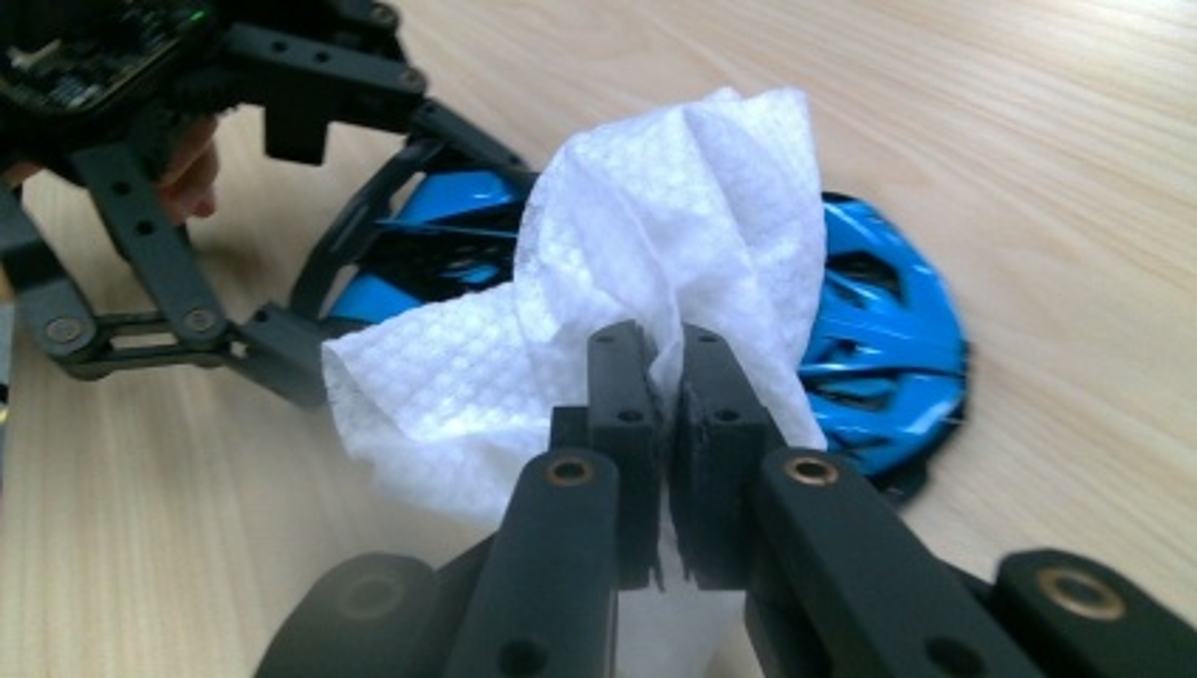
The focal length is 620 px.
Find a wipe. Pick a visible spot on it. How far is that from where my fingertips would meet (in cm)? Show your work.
Where the fingertips would meet: pixel (646, 374), depth ≈ 11.2 cm
Wipe: pixel (670, 230), depth ≈ 10.3 cm
Ahead = object depth - fingertip depth = 10.3 - 11.2 = -0.9 cm
Right of the fingertips ≈ 0.3 cm
Down from the fingertips ≈ -2.5 cm
Distance = sqrt(ahead^2 + right^2 + down^2) = sqrt((-0.9)^2 + 0.3^2 + (-2.5)^2) = 2.7 cm
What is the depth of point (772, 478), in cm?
6.4
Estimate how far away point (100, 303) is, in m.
0.221
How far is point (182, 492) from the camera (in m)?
0.160
